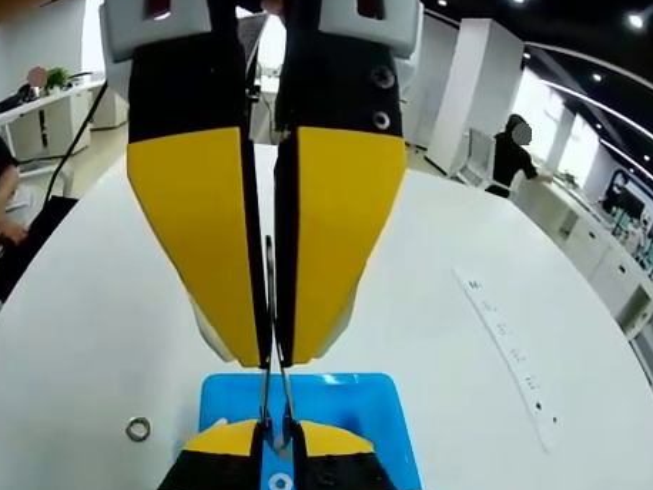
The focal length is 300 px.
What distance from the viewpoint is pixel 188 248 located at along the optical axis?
5.1 cm

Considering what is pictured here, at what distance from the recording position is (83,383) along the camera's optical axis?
0.518 feet

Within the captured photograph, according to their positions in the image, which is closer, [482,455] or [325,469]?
[325,469]

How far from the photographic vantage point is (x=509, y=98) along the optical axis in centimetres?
340.4

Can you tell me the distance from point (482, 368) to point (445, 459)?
0.407 feet

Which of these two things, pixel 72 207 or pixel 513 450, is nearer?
pixel 513 450

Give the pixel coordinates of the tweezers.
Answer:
[270, 392]

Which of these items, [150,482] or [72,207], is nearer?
[150,482]

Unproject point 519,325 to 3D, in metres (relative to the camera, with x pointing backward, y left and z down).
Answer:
(-0.358, -0.282, 0.101)

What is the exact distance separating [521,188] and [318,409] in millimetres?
3084

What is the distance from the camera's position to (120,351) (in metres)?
0.194

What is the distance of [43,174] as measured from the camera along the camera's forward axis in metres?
0.717

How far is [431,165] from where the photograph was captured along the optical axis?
410.8 centimetres

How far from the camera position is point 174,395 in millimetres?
181

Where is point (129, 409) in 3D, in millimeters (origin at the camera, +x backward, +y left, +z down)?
(-158, 140, 116)

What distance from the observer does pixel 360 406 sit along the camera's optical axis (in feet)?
0.639

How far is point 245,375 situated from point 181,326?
0.110m
